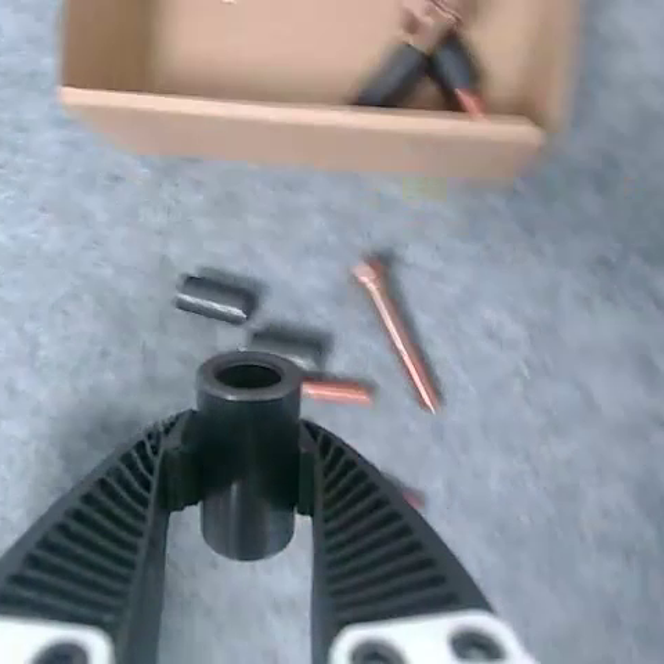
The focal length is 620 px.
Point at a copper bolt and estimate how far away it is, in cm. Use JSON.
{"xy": [370, 270], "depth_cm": 28.5}
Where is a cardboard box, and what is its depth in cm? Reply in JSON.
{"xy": [224, 79], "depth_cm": 30.5}
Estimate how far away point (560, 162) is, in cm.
27.7
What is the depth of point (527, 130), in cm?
21.5
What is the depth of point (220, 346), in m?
0.303
